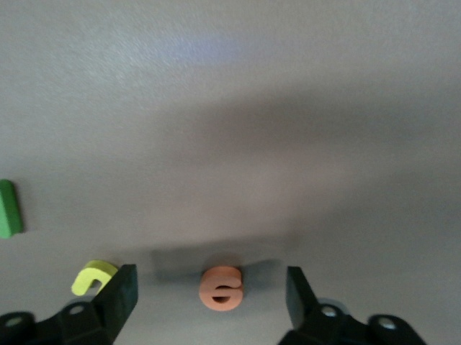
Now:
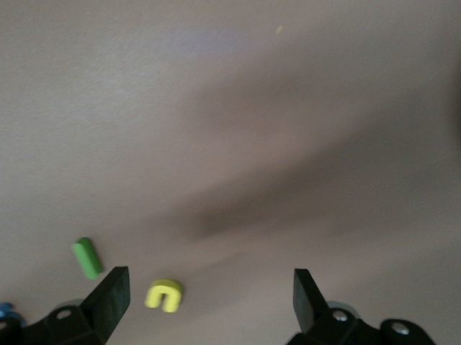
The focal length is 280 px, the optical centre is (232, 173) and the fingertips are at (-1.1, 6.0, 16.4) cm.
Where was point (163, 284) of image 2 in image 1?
[99, 267]
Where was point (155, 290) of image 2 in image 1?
[87, 274]
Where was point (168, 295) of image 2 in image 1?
[100, 283]
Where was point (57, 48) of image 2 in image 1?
out of view
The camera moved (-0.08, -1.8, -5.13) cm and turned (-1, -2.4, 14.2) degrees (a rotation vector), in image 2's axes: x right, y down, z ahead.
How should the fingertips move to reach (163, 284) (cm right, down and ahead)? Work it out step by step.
In image 1: (99, 267)
Lens distortion: small
With the camera's turn undone = (99, 267) rotated by (1, 2.4, -14.2) degrees = (139, 288)
Disparity in x = 139 - 163 = -24 px
Pixels from centre = 139 - 232 = -93 px
Depth = (focal length × move right - pixels from centre × move ahead) / disparity = (280 × (-0.08) - (-93) × (-5.13)) / (-24) = (-22.4 - 477.09) / (-24) = -499.49 / (-24) = 20.8 cm
Right of the camera = (x - centre x) × depth / focal length = (163 - 232) × 20.8 / 280 = -5.1 cm
Down from the camera = (y - centre y) × depth / focal length = (284 - 173) × 20.8 / 280 = 8.2 cm
Offset = (right, down, depth) - fingertips = (-5.1, 8.2, 20.8) - (-1.1, 6.0, 16.4) = (-4.0, 2.2, 4.4) cm
Between the fingers? no
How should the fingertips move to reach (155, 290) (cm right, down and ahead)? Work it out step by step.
In image 1: (87, 274)
Lens distortion: small
With the camera's turn undone = (87, 274) rotated by (1, 2.4, -14.2) degrees = (130, 297)
Disparity in x = 130 - 155 = -25 px
Pixels from centre = 130 - 232 = -102 px
Depth = (focal length × move right - pixels from centre × move ahead) / disparity = (280 × (-0.08) - (-102) × (-5.13)) / (-25) = (-22.4 - 523.26) / (-25) = -545.66 / (-25) = 21.8 cm
Right of the camera = (x - centre x) × depth / focal length = (155 - 232) × 21.8 / 280 = -6.0 cm
Down from the camera = (y - centre y) × depth / focal length = (290 - 173) × 21.8 / 280 = 9.1 cm
Offset = (right, down, depth) - fingertips = (-6.0, 9.1, 21.8) - (-1.1, 6.0, 16.4) = (-4.9, 3.1, 5.4) cm
Between the fingers? no
